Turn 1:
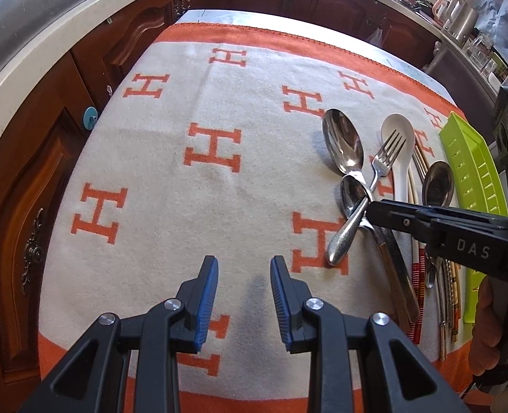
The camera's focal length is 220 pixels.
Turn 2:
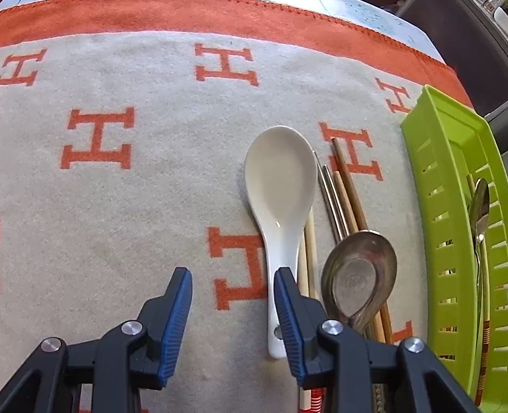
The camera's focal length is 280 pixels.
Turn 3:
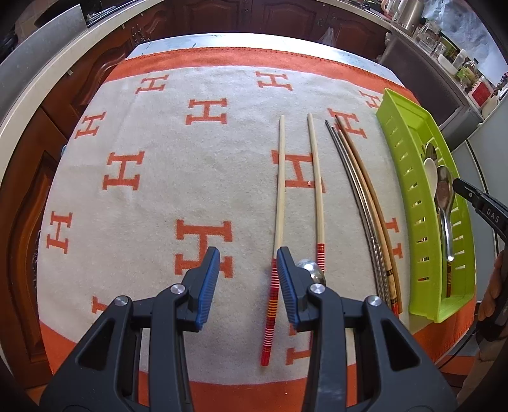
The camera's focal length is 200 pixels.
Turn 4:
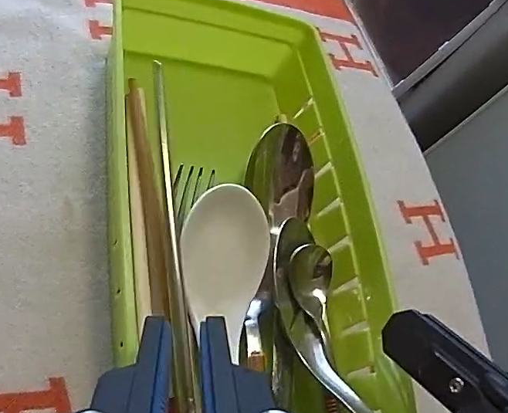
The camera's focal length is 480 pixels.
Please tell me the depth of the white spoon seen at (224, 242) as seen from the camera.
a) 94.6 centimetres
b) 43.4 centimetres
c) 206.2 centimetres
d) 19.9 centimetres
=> d
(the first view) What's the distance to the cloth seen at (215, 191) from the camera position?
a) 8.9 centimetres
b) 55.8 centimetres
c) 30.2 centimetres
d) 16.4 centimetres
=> d
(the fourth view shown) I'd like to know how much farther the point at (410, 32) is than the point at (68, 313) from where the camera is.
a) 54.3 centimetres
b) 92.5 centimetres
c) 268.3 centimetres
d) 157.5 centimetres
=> a
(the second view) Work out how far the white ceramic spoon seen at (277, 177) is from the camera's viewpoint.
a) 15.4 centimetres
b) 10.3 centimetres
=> a
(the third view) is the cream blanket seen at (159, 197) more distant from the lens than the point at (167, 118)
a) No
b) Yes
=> a
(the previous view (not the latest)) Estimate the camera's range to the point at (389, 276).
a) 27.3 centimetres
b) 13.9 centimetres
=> b
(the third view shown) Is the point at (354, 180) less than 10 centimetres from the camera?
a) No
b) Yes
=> a
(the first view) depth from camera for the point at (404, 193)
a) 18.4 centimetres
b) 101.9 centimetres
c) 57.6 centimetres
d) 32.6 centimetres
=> a
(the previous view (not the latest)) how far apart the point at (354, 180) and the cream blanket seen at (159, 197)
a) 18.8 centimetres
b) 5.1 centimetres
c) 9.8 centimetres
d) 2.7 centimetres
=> a
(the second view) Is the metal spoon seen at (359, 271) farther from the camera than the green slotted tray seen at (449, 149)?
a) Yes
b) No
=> b
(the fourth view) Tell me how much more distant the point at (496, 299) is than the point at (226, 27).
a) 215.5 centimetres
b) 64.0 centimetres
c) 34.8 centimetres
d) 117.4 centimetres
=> c
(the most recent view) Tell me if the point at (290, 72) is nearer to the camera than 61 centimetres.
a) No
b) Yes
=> b
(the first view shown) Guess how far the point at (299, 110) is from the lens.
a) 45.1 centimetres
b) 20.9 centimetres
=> b
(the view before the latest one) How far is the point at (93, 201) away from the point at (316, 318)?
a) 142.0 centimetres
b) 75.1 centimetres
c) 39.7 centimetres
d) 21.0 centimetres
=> d
